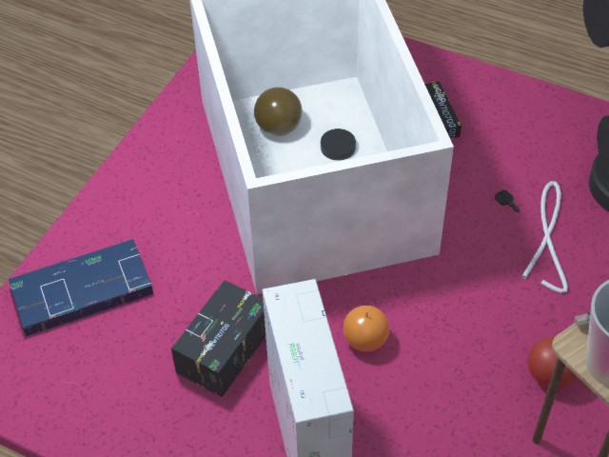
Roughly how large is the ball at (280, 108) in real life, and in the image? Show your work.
Physical size: about 7.0 cm
Edges: (261, 128), (295, 94)
Size in pixels = sqrt((295 - 261)^2 + (128 - 94)^2) = 48 px
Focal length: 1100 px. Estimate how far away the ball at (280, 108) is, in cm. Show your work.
Depth = focal length * physical size / size in pixels = 1100 * 7.0 / 48 = 160.4 cm
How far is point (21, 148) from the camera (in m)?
2.762
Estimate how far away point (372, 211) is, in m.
1.410
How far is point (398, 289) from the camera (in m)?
1.487
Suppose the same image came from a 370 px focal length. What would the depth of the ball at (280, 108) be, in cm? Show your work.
Depth = focal length * physical size / size in pixels = 370 * 7.0 / 48 = 54.0 cm
